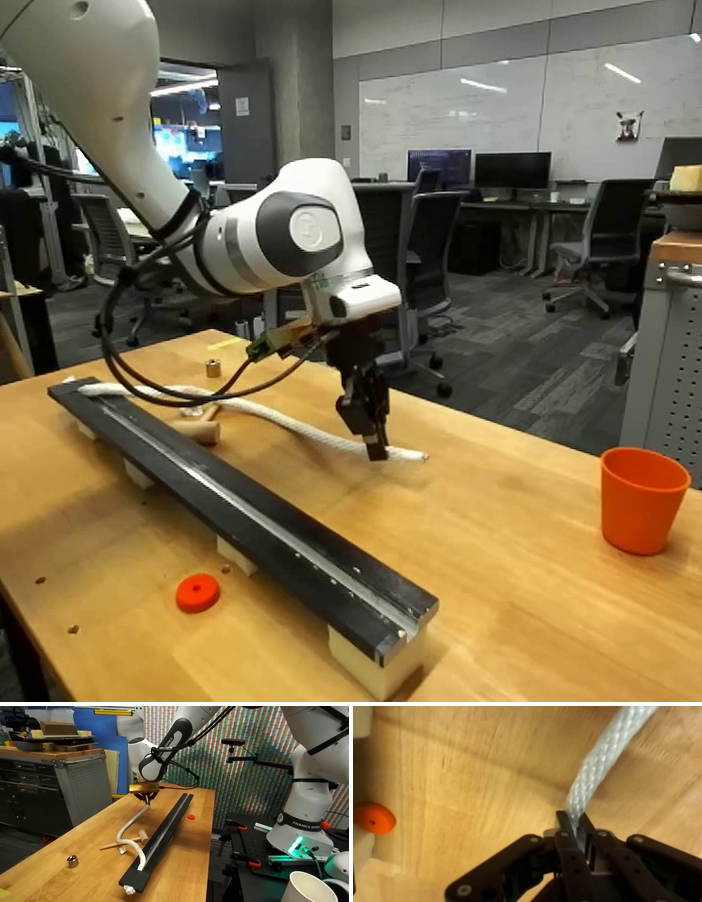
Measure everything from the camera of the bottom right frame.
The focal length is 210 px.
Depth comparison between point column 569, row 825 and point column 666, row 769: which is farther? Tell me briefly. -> I think point column 666, row 769.
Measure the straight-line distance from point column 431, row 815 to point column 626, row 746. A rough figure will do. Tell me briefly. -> Looks like 194 millimeters.
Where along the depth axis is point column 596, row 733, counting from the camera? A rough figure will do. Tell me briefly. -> Roughly 156 millimeters from the viewpoint.
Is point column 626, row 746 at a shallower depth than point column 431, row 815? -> yes
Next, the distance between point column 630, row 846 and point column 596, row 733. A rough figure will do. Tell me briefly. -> Roughly 85 millimeters.
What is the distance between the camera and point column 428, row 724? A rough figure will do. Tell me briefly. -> Around 167 millimeters.
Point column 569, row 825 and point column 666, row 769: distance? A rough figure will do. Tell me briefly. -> Around 95 millimeters.
